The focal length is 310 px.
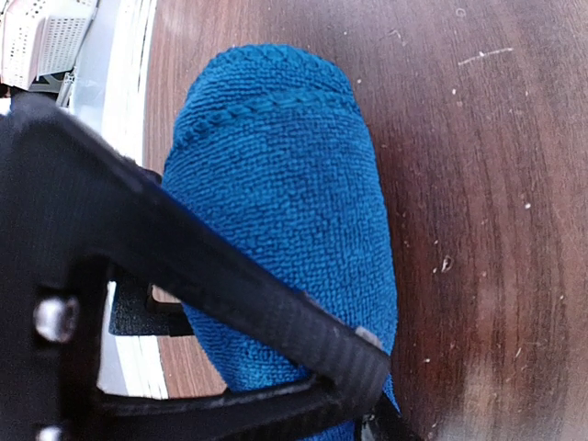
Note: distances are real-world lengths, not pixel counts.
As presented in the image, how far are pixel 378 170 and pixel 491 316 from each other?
0.190 feet

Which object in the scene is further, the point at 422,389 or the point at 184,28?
the point at 184,28

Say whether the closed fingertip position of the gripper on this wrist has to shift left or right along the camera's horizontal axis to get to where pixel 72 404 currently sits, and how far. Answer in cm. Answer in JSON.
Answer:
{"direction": "left", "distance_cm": 3.8}

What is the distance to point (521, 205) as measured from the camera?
0.229 feet

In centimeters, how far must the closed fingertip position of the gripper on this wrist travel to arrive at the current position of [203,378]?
12.1

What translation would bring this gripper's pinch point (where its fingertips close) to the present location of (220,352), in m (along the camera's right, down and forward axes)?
(-0.021, -0.022, -0.023)

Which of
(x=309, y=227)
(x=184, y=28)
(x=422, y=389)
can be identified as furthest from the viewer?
(x=184, y=28)

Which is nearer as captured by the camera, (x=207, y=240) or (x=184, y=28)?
(x=207, y=240)

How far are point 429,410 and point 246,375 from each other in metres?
0.067

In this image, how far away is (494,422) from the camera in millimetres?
71

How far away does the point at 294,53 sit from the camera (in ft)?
0.235

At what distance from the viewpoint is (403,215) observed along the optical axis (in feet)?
0.307

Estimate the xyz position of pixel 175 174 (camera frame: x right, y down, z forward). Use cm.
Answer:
(-3.1, -1.1, 7.3)

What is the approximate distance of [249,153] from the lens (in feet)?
0.215

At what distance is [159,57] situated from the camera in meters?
0.213

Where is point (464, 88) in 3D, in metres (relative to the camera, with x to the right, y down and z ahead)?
(0.049, -0.038, 0.078)

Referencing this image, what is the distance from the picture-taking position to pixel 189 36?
0.592 feet

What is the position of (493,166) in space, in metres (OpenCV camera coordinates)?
(0.054, -0.014, 0.074)

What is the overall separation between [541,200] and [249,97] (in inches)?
3.13

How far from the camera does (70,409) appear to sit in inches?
1.36

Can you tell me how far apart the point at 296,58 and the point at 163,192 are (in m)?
0.053

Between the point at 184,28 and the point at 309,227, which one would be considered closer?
the point at 309,227

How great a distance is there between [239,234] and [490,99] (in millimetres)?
77

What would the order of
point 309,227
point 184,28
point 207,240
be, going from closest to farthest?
point 207,240, point 309,227, point 184,28

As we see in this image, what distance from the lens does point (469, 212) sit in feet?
0.263

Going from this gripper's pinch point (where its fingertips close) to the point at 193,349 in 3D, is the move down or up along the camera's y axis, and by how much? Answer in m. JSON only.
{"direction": "down", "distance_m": 0.031}

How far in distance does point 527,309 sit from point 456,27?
0.285 ft
